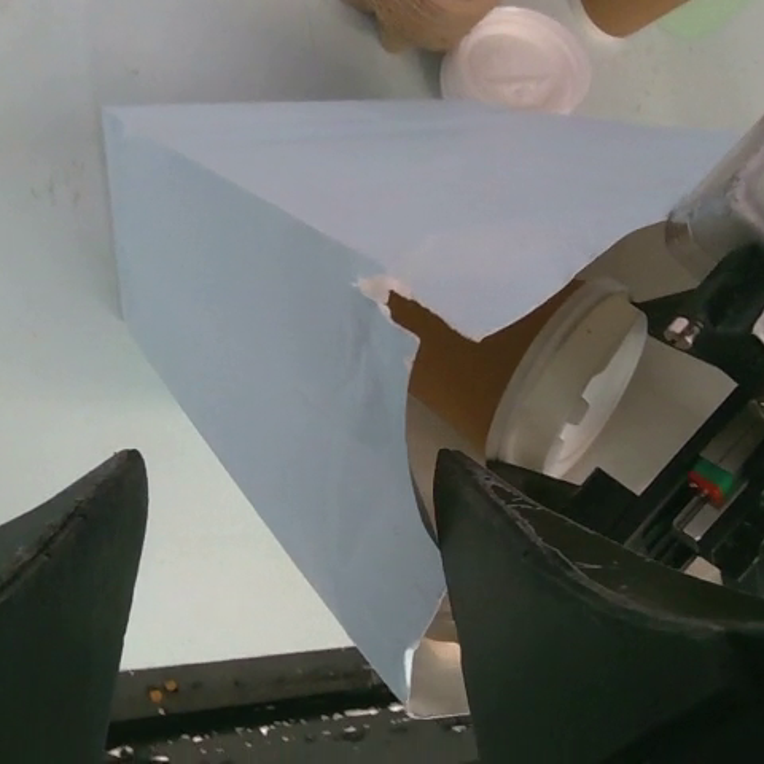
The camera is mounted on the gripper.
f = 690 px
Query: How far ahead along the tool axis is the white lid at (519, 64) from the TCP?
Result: 0.389 meters
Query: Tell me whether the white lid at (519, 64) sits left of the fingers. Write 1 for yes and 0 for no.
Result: 0
